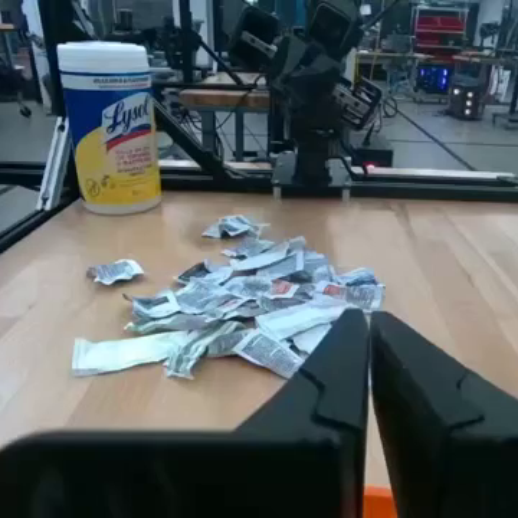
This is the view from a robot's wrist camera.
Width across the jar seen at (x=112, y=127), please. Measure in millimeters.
103 mm

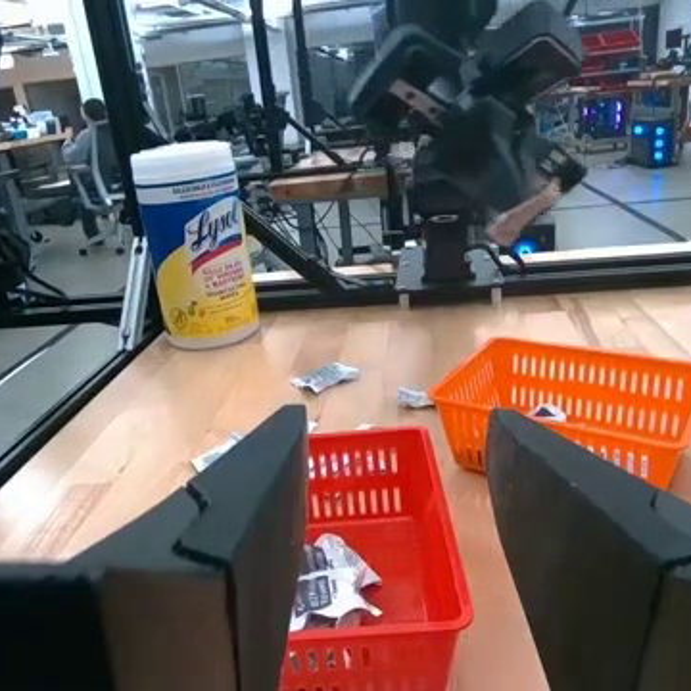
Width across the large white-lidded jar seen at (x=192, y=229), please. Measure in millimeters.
103 mm

